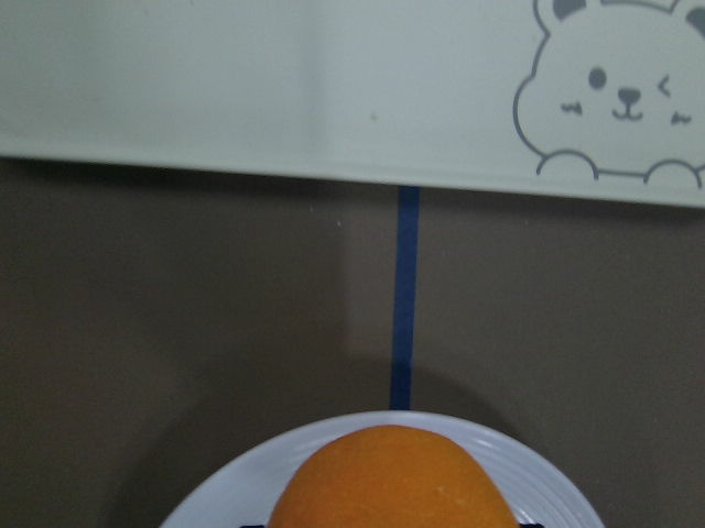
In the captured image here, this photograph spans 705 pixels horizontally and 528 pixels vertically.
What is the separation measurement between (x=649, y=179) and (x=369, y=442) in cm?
19.1

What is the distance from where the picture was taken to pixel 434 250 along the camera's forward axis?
0.240m

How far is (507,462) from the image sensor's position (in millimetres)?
214

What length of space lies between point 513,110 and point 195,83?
0.472 ft

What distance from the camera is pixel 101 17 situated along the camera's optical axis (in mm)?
215

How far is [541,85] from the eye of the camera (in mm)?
238

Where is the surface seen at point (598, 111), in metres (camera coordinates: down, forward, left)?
(-0.073, 0.242, -0.117)

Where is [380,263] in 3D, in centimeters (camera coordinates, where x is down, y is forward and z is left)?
(-0.1, 23.8, -1.3)

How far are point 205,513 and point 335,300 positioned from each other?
10.2 cm

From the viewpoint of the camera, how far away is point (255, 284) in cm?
23.3

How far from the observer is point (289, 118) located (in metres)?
0.226

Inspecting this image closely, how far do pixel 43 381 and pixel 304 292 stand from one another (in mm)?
122

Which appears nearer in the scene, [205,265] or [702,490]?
[205,265]

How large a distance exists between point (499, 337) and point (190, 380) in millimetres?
147

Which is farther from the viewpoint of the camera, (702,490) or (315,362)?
(702,490)

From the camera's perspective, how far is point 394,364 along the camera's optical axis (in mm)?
242

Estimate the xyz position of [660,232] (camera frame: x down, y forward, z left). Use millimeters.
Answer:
(-17, 252, -152)

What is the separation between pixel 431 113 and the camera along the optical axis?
233mm

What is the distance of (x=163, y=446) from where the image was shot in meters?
0.233

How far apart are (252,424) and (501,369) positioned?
0.398 ft
